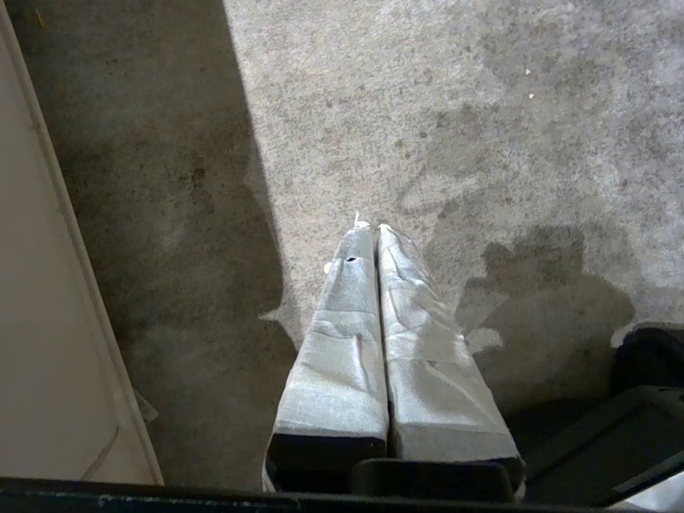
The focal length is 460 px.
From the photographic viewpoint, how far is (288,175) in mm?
487

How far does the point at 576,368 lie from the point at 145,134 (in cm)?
54.0

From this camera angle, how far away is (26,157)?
12.05 inches

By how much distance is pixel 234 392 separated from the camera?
539 millimetres

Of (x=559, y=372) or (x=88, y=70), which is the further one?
(x=559, y=372)

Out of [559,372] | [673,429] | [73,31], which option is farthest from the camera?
[559,372]

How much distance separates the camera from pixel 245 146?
482 mm

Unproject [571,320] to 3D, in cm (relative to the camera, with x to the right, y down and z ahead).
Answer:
(25.4, 7.1, 51.7)

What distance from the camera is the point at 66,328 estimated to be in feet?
1.03

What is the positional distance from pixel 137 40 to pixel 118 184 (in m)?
0.15

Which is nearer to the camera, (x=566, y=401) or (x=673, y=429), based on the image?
(x=673, y=429)

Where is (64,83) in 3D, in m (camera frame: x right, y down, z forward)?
(-0.287, -0.178, 0.469)

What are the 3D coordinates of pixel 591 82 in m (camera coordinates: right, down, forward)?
(0.248, -0.173, 0.465)

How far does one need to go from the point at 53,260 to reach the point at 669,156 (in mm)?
568

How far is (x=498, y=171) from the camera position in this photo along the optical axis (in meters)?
0.48

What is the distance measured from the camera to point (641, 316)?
0.51 m

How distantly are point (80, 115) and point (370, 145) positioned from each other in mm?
304

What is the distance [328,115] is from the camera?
18.70 inches

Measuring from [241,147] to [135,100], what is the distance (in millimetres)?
119

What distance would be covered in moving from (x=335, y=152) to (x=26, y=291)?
0.31 metres

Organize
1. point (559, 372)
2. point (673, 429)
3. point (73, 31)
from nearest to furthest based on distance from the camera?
point (673, 429) < point (73, 31) < point (559, 372)

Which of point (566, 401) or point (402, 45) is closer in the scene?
point (402, 45)

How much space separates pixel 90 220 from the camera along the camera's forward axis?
19.57 inches
